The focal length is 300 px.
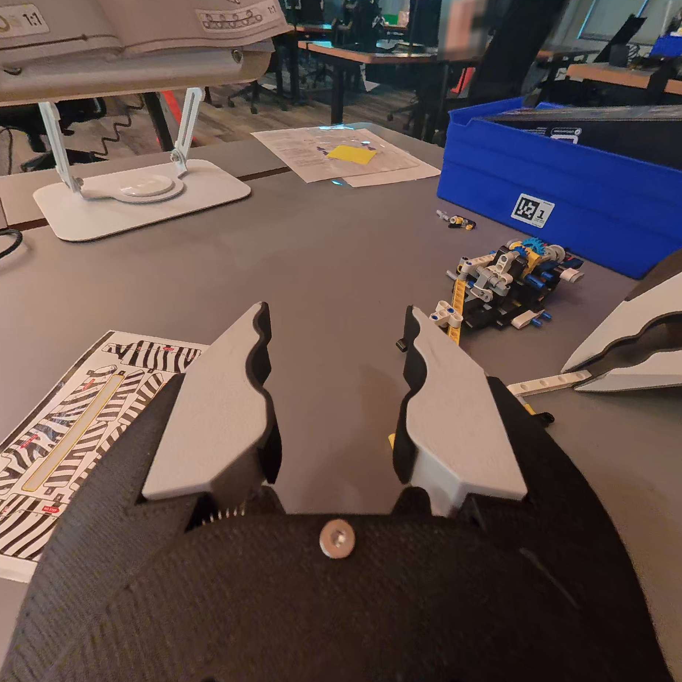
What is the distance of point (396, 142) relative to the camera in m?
0.61

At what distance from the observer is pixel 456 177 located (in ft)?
1.31

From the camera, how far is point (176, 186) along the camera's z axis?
391 millimetres

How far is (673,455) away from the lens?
0.19 m

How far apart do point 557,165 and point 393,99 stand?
5164 mm

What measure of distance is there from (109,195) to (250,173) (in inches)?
7.48

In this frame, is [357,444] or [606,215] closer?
[357,444]

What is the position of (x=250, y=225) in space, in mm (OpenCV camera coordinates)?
(-108, -137, 353)

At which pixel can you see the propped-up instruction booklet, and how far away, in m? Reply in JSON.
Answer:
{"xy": [134, 25], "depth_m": 0.235}

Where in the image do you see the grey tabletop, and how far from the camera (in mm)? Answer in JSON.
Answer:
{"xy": [314, 243], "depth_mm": 336}

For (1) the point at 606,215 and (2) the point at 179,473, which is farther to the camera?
(1) the point at 606,215

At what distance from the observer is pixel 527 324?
263mm

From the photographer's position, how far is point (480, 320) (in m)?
0.24

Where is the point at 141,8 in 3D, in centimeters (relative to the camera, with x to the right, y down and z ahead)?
(-16.0, -26.8, 23.7)

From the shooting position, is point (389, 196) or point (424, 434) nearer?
point (424, 434)

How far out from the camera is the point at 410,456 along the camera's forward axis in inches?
2.86

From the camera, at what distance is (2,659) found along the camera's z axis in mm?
120

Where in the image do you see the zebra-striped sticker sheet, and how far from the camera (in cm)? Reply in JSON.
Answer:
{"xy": [66, 423], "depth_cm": 18.4}

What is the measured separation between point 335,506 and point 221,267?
241mm

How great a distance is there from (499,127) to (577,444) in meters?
0.34
